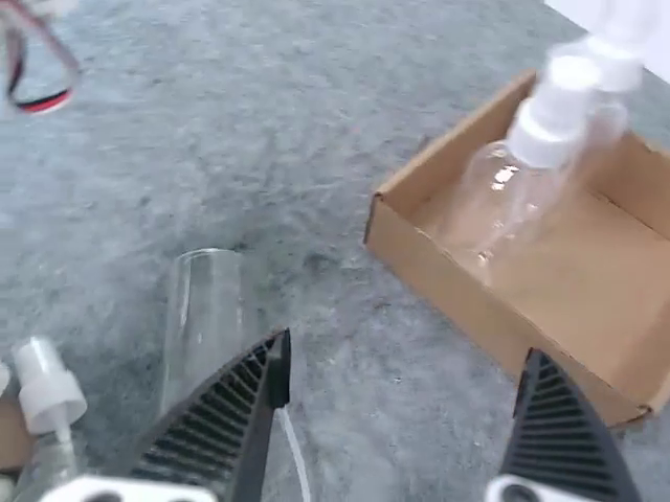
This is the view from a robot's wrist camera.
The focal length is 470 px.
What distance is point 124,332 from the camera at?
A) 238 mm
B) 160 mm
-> A
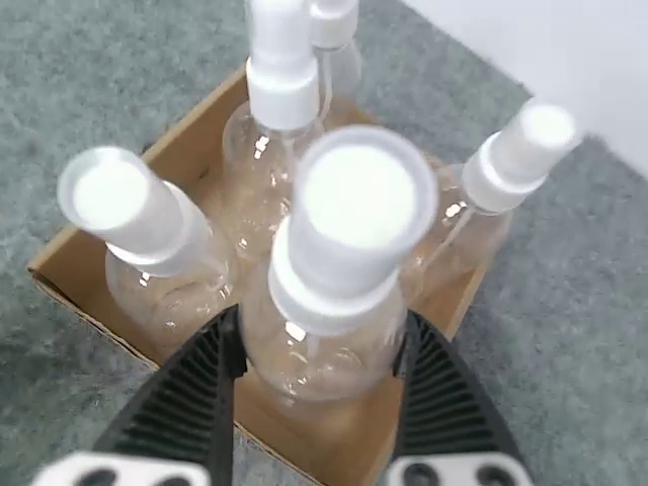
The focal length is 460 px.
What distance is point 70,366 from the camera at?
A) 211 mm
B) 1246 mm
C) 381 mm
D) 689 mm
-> A
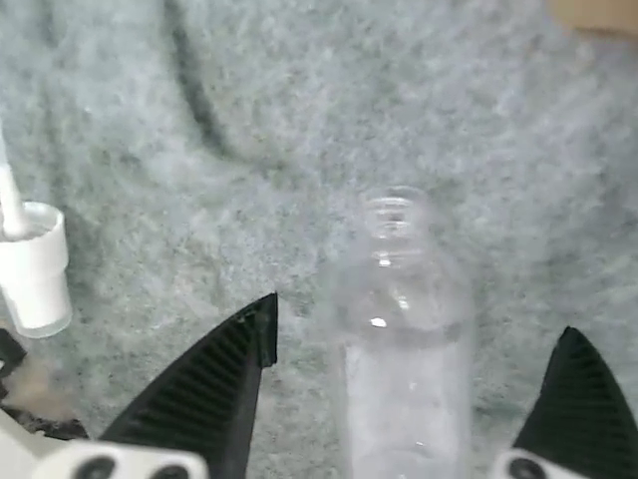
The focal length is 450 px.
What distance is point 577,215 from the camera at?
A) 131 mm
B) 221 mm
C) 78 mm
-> A
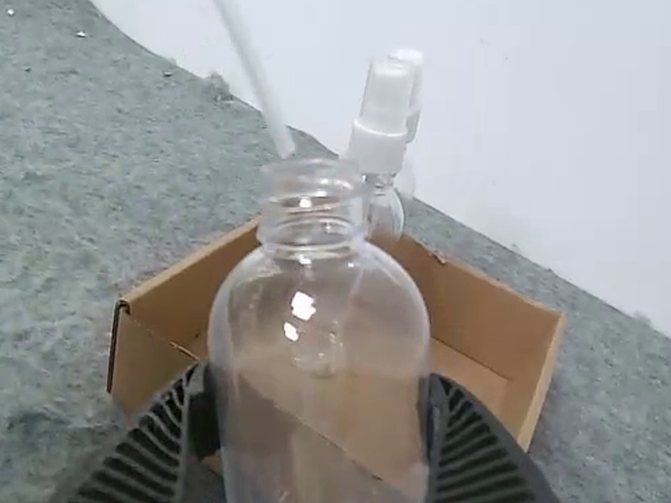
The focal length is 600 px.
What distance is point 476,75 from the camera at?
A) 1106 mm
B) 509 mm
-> B
